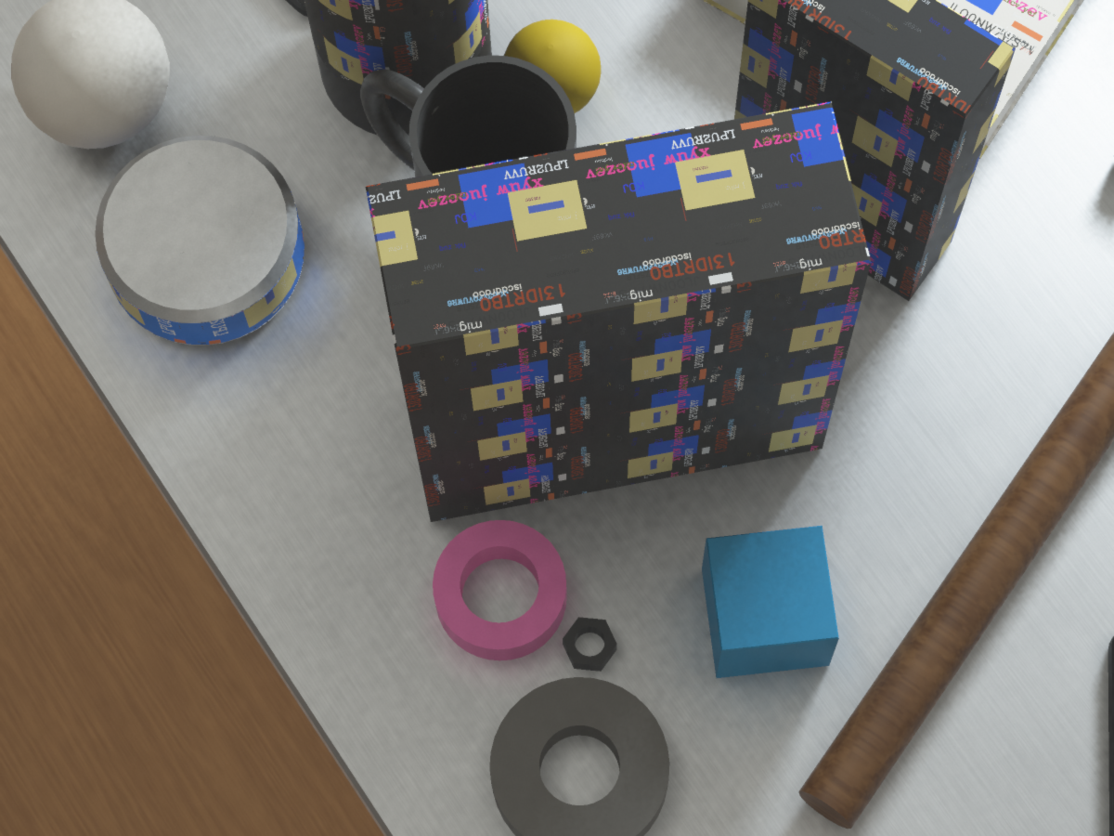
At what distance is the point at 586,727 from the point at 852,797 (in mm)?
109

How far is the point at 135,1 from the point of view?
46.30 inches

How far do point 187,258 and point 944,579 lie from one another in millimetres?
338

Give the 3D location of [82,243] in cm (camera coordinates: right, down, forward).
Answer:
(-20.5, -7.5, 113.9)

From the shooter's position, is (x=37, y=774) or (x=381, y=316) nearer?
(x=381, y=316)

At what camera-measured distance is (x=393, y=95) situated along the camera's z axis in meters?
1.06

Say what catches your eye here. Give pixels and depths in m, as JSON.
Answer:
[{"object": "block", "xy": [769, 601], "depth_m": 1.035}]

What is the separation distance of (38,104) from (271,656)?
251 millimetres

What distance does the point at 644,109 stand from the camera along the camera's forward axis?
1156mm

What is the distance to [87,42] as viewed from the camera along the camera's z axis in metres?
1.10

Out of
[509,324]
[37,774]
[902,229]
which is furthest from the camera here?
[37,774]

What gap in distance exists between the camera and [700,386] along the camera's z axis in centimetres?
99.8

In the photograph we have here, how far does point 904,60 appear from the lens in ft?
3.15

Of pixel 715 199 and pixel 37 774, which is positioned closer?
pixel 715 199

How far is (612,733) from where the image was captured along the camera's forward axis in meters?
1.05

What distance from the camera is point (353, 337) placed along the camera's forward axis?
3.684ft

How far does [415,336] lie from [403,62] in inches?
8.54

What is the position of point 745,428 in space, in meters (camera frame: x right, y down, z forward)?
(0.076, 0.004, 1.058)
